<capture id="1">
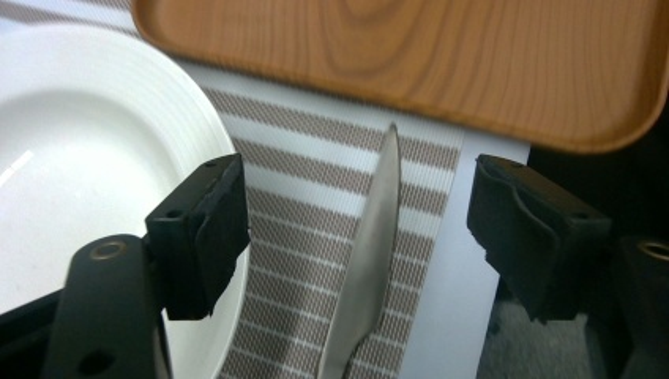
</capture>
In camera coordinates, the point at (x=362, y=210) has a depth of 167 millimetres.
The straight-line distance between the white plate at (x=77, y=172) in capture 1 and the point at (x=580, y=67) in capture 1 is 264 millimetres.
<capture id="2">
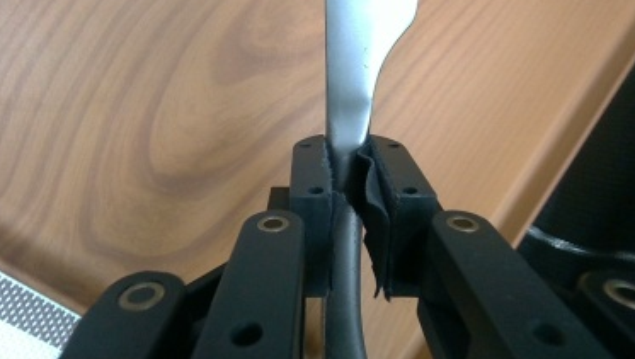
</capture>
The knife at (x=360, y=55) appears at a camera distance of 90 millimetres.
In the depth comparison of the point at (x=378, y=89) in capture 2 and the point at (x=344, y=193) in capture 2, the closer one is the point at (x=344, y=193) in capture 2.
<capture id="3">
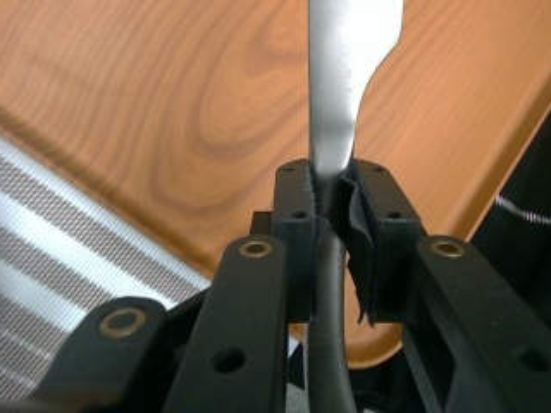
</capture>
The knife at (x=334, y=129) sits 95 millimetres from the camera.
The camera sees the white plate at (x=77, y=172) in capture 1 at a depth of 182 millimetres.
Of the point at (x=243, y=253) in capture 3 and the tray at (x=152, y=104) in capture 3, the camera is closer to the point at (x=243, y=253) in capture 3.
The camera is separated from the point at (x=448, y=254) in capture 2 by 66 millimetres.
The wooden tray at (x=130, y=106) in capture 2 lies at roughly 128 millimetres from the camera.
